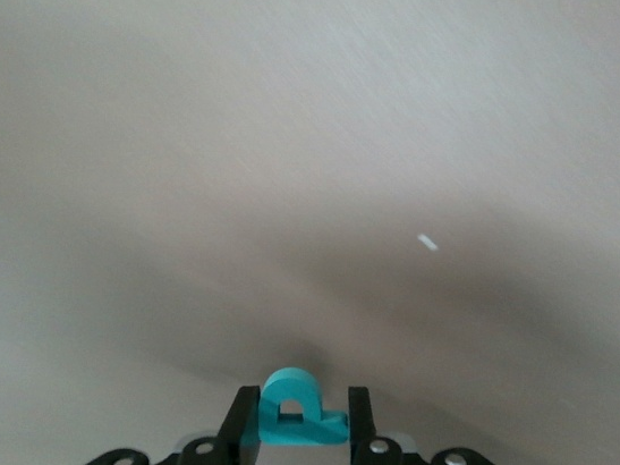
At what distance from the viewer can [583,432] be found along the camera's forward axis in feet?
0.51

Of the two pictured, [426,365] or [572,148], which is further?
[426,365]

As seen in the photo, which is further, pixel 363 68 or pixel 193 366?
pixel 193 366

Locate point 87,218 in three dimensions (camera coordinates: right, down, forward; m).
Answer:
(-0.095, -0.006, 0.191)

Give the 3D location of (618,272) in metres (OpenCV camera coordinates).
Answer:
(0.106, 0.014, 0.145)

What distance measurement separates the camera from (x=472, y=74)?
0.15 meters

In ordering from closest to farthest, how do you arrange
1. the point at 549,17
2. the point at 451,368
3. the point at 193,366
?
the point at 549,17 < the point at 451,368 < the point at 193,366

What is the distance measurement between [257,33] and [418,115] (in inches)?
2.60

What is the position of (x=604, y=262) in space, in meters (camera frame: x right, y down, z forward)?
(0.101, 0.010, 0.145)

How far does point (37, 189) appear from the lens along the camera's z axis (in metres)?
0.20

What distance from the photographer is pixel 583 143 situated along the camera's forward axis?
0.466 ft

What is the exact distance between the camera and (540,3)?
14.0 centimetres

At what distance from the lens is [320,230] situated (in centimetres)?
16.8

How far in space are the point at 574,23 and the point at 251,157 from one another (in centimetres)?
11.8

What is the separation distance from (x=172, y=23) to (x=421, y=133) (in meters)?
0.10

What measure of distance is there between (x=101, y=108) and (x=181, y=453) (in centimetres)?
13.7

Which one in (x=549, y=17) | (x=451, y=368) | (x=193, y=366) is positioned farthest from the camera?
(x=193, y=366)

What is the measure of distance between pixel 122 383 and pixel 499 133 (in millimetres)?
189

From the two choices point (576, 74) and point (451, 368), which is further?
point (451, 368)

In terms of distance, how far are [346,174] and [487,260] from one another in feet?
0.20

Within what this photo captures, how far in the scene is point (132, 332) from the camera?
0.20 meters

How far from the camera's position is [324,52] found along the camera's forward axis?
15.8 cm

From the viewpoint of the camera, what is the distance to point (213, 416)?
19.2 cm
